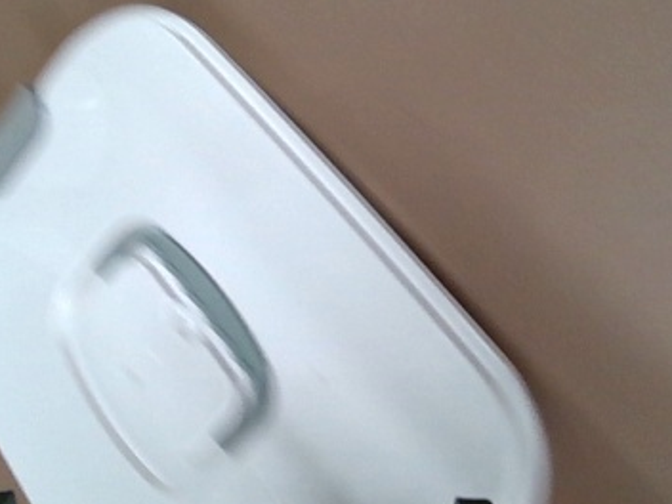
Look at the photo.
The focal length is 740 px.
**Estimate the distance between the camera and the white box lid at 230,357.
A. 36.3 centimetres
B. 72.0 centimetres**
A

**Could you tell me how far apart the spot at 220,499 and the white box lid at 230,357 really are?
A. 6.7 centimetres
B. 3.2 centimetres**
A

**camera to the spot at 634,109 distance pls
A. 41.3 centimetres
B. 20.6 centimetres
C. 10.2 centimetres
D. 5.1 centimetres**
A

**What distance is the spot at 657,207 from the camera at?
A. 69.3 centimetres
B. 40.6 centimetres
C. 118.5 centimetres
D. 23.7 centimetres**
B

